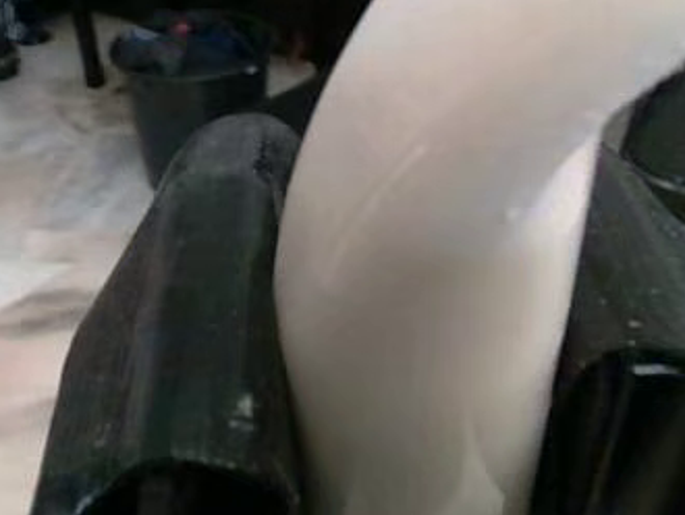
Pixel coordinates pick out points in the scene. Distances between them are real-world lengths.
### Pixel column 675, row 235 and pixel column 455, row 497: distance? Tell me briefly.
The distance is about 2.9cm.

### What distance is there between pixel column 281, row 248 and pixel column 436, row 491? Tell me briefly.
Approximately 2.2cm.

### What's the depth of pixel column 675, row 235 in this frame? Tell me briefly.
7.5cm, roughly.

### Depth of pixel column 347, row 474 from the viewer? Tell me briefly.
Roughly 6.7cm from the viewpoint.

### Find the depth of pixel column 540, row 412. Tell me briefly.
Its depth is about 6.7cm.

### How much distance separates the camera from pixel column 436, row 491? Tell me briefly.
The depth is 6.8cm.

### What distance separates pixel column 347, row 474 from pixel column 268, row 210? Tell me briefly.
Somewhere around 2.2cm.

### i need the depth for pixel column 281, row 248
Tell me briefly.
Close to 6.4cm.

